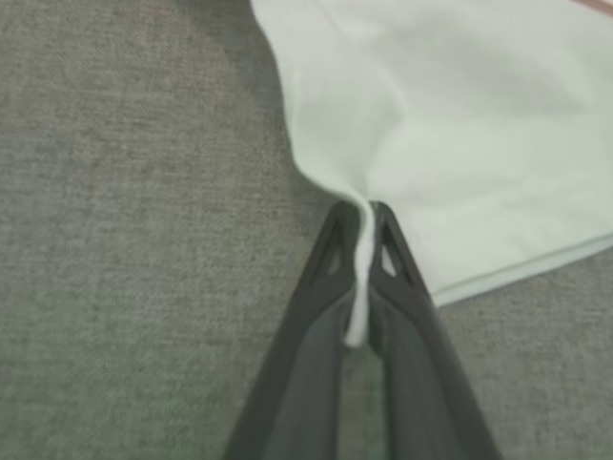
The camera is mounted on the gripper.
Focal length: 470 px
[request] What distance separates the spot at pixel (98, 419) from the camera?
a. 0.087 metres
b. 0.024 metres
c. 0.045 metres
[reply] a
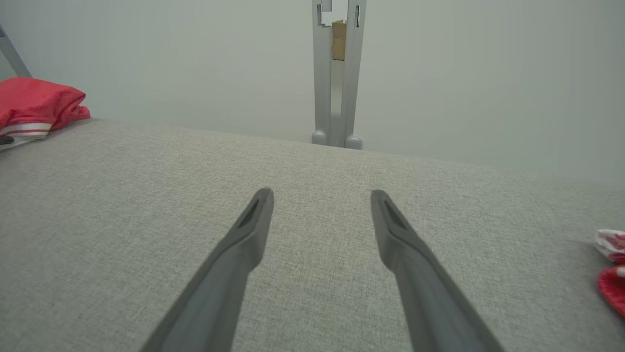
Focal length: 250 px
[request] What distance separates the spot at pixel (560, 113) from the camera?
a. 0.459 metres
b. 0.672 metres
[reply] a
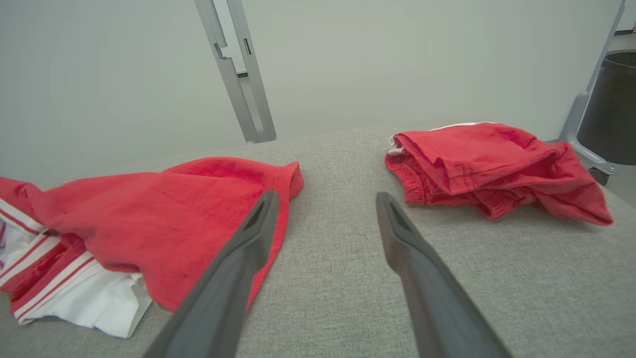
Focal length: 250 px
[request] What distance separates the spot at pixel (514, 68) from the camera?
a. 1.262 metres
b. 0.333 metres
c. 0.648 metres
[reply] c
